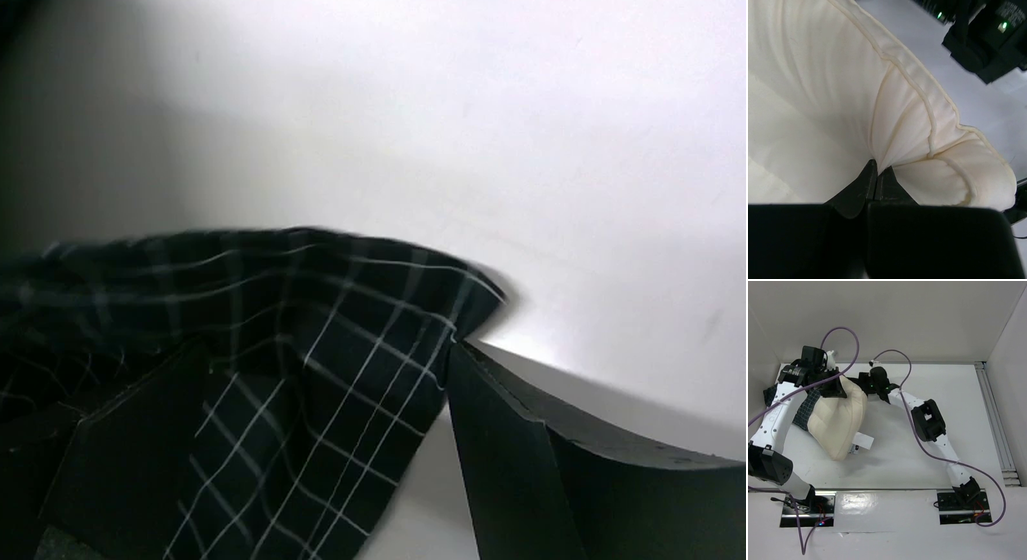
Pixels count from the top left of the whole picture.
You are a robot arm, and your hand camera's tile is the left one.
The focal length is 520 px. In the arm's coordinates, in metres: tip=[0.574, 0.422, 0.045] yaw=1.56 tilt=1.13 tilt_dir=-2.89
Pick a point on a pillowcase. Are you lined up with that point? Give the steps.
Pillowcase: at (309, 356)
Spot straight below the gripper: (358, 352)
Error right in the image ~ -0.018 m
Error up in the image ~ -0.001 m
Image right, in the arm's axes = (cos(yaw), sin(yaw)) = (cos(1.56), sin(1.56)) = (0.011, 1.000)
Image up, in the arm's axes = (-sin(yaw), cos(yaw)) = (-1.000, 0.011)
Move = error right * image right + error up * image up = -0.018 * (0.011, 1.000) + (-0.001) * (-1.000, 0.011) = (0.001, -0.018) m
Target = tip + move = (0.574, 0.422) + (0.001, -0.018) = (0.575, 0.404) m
Length of the move = sqrt(0.001**2 + (-0.018)**2) = 0.018 m
Lined up (within 0.02 m)? 0.018 < 0.02, so yes
